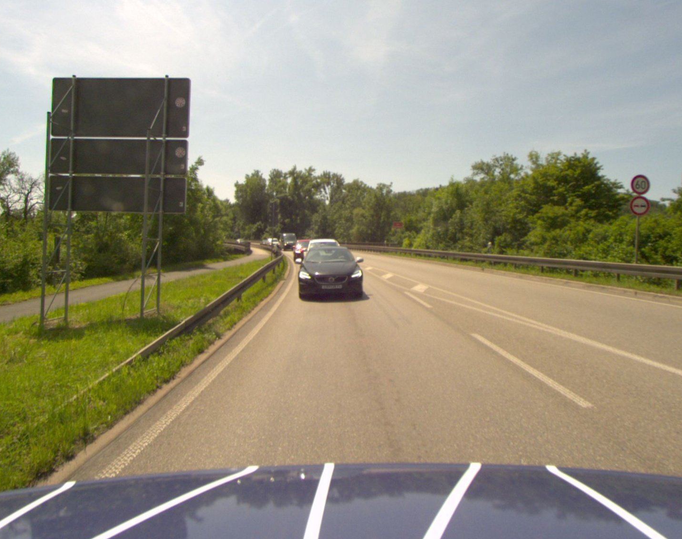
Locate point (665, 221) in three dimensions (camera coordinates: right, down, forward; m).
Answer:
(13.93, -2.11, 18.90)

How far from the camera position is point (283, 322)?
29.6 ft

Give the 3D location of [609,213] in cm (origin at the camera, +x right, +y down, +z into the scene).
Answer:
(1364, -288, 2228)

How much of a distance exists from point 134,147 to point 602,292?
12.5 meters

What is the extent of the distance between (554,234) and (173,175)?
17.1 meters

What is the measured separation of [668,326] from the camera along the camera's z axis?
8.00 meters

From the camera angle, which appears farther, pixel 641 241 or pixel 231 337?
pixel 641 241

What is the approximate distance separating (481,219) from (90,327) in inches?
988

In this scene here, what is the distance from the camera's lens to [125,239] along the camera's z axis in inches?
890

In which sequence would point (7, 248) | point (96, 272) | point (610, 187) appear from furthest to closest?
1. point (610, 187)
2. point (96, 272)
3. point (7, 248)

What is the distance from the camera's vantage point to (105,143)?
28.8 feet

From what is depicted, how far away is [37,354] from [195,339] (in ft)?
7.52

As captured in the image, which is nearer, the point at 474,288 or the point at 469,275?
the point at 474,288

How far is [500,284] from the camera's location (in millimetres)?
15415

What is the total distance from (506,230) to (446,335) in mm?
20691

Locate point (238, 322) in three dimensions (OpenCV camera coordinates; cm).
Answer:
(-206, 104, 866)

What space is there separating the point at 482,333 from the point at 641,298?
5758 mm

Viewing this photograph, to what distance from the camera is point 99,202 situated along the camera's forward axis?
888 centimetres

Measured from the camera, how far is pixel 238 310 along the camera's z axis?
9.79 metres

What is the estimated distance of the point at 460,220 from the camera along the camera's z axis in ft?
102

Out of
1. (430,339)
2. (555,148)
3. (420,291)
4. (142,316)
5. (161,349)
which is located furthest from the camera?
(555,148)

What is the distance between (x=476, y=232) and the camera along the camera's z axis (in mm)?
28575

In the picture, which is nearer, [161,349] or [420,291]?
[161,349]
